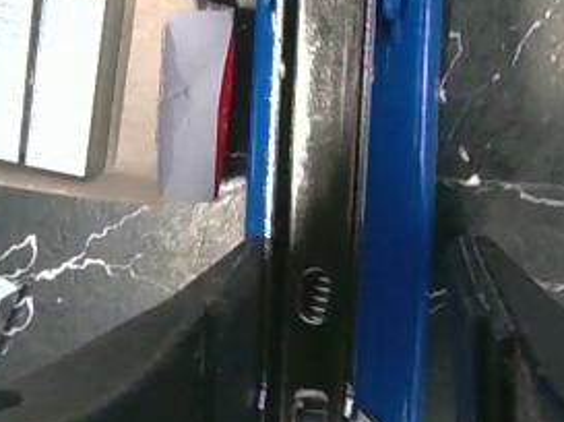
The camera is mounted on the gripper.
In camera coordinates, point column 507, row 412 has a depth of 7.8 cm.
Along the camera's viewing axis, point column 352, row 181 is 12.7 cm out.
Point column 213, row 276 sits 11.9 cm from the camera.
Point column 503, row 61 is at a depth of 14.7 cm.
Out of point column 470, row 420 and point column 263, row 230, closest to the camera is point column 470, row 420.
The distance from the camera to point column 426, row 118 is 13.1 cm.
